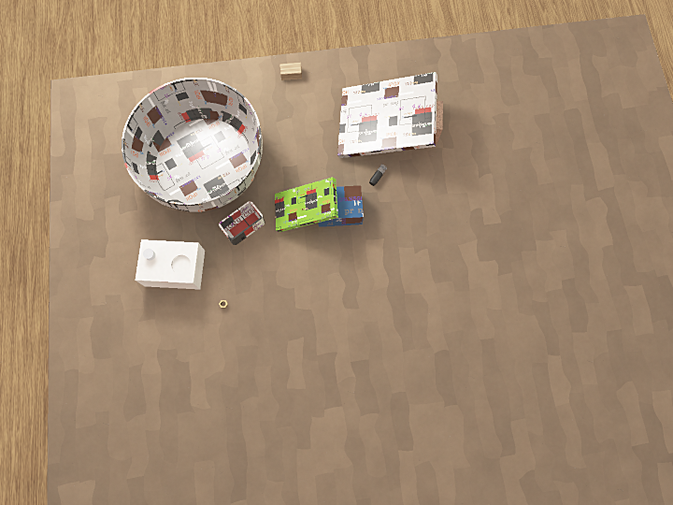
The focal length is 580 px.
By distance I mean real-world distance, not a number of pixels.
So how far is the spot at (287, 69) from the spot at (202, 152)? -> 0.221m
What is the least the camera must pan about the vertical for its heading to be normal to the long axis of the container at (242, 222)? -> 38 degrees
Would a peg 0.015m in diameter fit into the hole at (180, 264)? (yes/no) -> Yes
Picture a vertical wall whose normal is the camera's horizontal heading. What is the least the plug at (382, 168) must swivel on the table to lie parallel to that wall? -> 55 degrees
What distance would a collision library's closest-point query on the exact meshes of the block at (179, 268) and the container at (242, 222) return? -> 0.044m
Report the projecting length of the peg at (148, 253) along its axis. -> 0.011m
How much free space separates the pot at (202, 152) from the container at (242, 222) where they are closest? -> 0.016m
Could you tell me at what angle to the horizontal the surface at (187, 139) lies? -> 0 degrees
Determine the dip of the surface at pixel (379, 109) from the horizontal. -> 24 degrees
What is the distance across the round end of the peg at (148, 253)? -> 0.017m
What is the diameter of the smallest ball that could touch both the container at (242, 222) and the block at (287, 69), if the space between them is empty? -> 0.257m
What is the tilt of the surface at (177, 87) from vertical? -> 3 degrees
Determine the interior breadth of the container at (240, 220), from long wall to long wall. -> 0.034m
